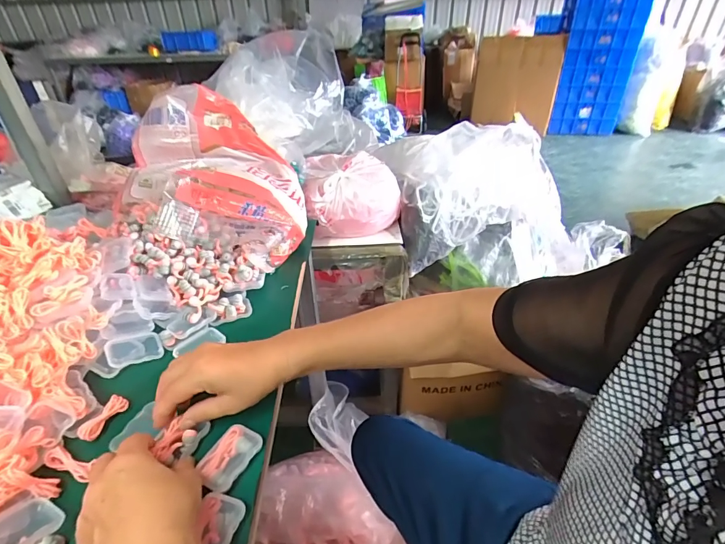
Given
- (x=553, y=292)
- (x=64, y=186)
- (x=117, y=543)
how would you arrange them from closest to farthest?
1. (x=117, y=543)
2. (x=553, y=292)
3. (x=64, y=186)

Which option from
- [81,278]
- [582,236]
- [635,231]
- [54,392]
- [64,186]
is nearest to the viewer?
[54,392]

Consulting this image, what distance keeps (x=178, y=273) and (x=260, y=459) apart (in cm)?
27.5

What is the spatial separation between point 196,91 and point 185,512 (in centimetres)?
60.2

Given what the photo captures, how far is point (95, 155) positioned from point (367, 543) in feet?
3.062

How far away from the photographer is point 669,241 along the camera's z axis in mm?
256

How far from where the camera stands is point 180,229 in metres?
0.541

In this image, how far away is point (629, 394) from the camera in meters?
0.262

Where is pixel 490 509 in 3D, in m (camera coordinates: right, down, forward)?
(0.145, 0.270, 0.442)

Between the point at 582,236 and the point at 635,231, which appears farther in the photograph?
the point at 635,231

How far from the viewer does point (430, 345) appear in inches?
15.45

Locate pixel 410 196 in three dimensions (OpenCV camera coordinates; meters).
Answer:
(0.104, -0.165, 0.838)

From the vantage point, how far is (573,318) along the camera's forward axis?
11.58 inches

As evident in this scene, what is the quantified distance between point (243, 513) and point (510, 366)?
0.893 feet

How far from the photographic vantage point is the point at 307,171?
2.708 ft

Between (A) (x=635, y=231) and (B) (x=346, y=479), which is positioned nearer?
(B) (x=346, y=479)

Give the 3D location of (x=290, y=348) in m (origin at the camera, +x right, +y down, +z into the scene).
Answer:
(-0.070, 0.074, 0.373)

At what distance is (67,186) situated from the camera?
28.30 inches

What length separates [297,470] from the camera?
0.843 metres

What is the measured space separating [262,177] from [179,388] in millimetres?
389

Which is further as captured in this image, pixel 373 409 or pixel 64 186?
pixel 373 409

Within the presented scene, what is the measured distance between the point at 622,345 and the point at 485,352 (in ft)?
0.441

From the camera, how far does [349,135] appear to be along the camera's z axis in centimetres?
103.9
